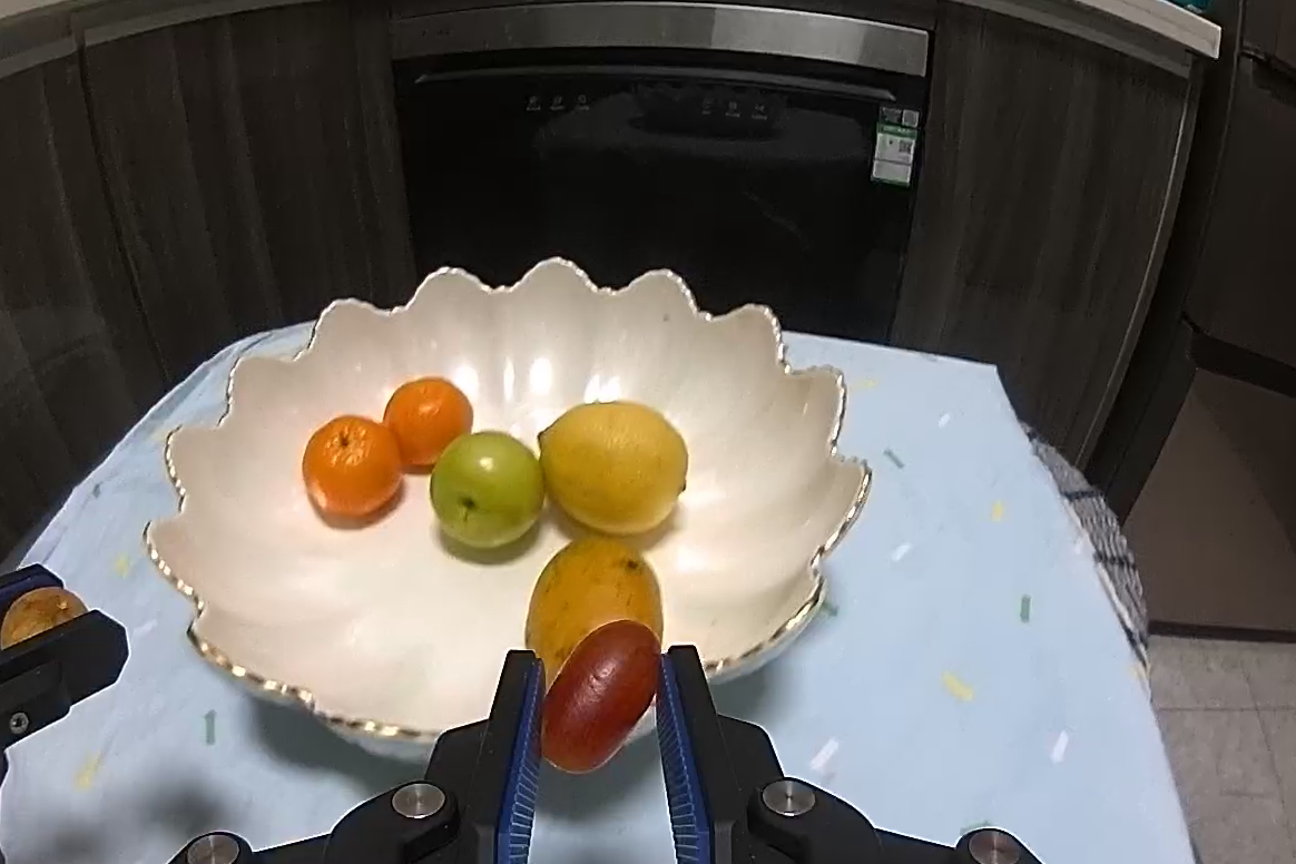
In standard image coordinates, where y grows downward, which of the yellow lemon or the mango has the larger y value? the mango
Someone says the green apple is nearer to the camera than the small red fruit at x=598, y=695. Are they right? no
Advising a photographer using on-camera flash on two matching objects: which risks being underexposed, the small red fruit at x=598, y=695 or the yellow lemon? the yellow lemon
In pixel coordinates where y counts downward from the top row, which of the green apple or the small red fruit at x=598, y=695 has the larger y value? the small red fruit
